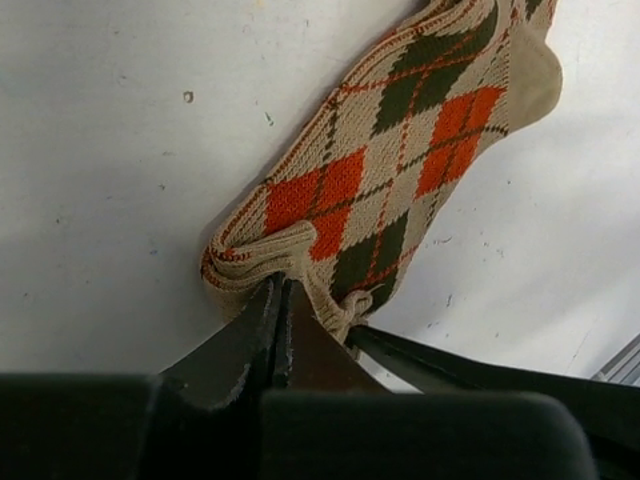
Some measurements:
### Find the tabletop and give the pixel. Answer in JSON.
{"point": [54, 104]}

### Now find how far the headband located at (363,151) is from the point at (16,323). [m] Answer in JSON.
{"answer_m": null}

### Find the socks and give the pixel. Answer in JSON.
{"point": [387, 171]}

